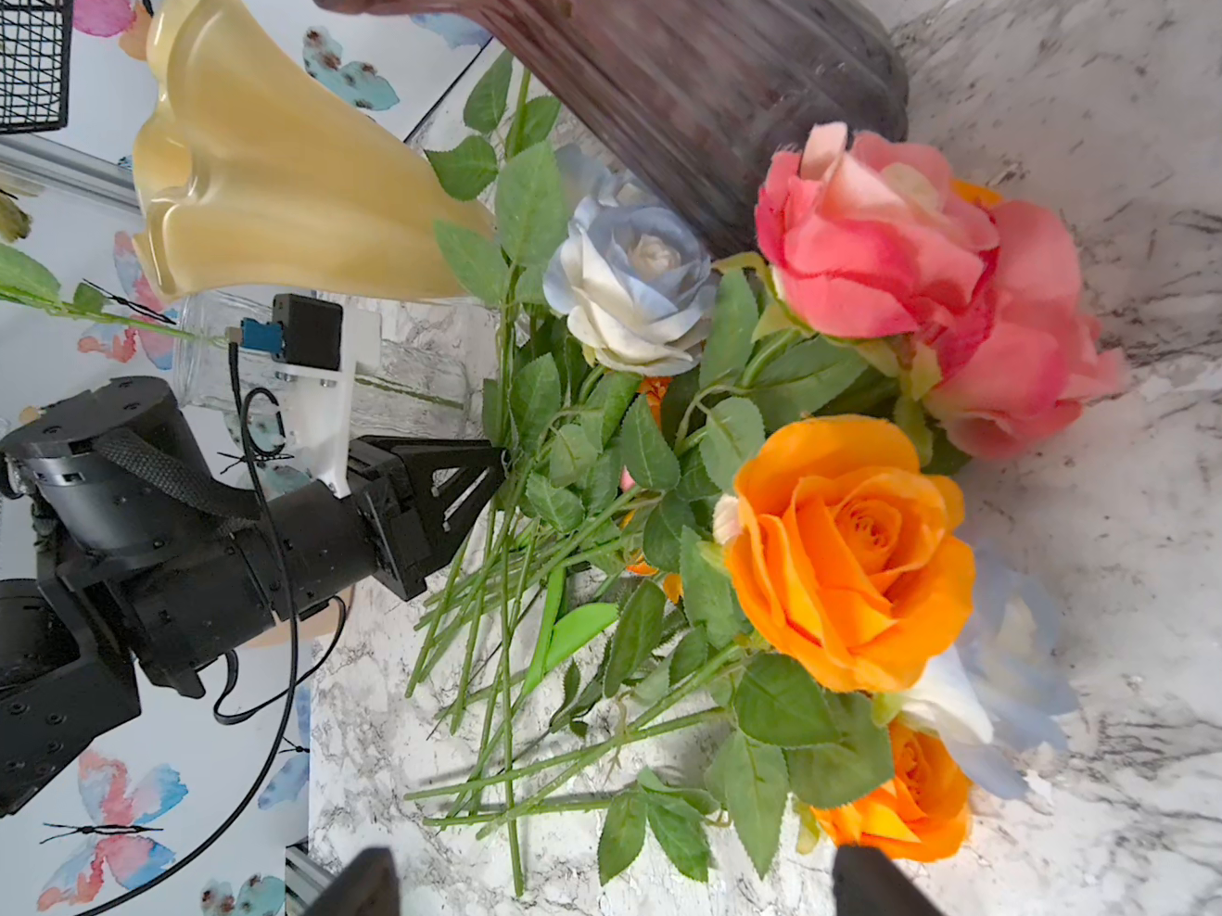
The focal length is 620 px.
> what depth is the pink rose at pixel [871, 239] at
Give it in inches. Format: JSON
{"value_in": 7.1}
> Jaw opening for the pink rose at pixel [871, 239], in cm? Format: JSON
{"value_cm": 7.1}
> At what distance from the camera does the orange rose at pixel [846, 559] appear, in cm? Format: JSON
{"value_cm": 17.1}
